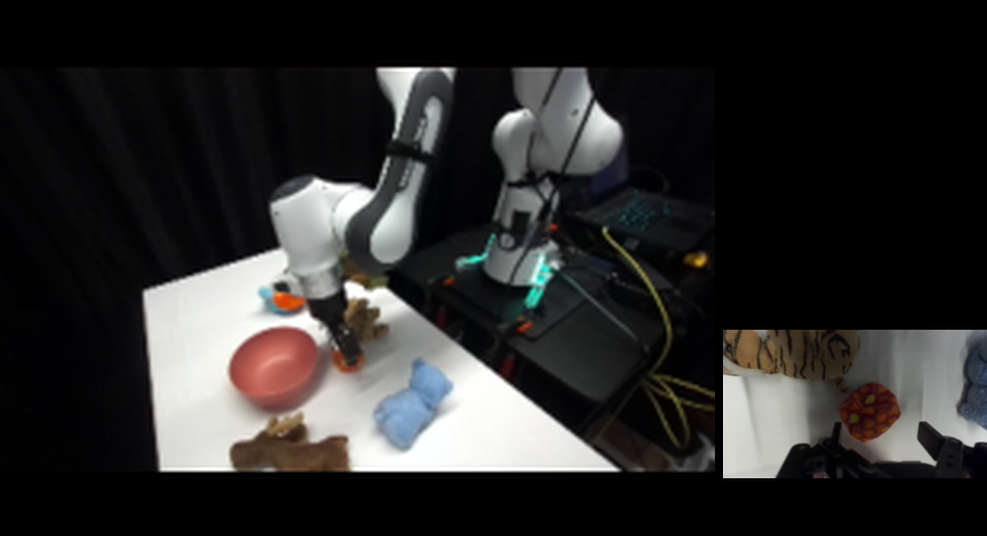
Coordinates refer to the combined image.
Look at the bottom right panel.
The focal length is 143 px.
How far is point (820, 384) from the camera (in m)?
0.183
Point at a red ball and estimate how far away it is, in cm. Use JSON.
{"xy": [869, 411], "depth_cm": 15.1}
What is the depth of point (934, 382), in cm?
19.9
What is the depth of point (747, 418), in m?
0.181
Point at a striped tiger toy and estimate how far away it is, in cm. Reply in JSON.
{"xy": [794, 351], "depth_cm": 12.0}
